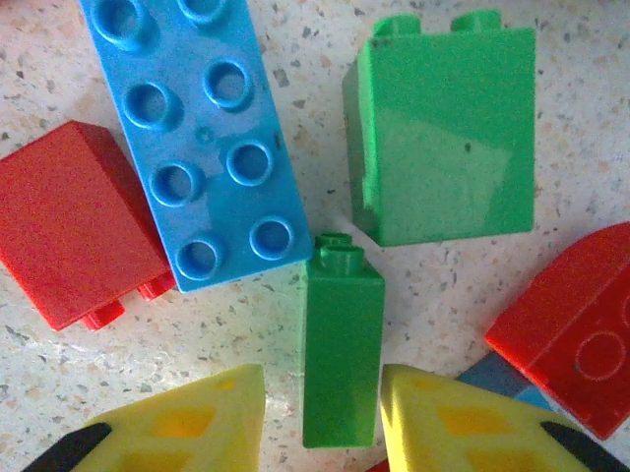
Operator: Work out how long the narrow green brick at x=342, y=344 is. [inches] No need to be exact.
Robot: 2 in
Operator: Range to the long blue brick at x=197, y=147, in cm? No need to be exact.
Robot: 8 cm
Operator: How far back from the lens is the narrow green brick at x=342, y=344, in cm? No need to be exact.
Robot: 8 cm
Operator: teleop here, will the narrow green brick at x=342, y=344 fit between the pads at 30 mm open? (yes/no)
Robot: yes
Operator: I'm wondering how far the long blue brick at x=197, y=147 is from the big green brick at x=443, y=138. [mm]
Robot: 49 mm
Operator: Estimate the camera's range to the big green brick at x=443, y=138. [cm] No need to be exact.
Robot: 7 cm
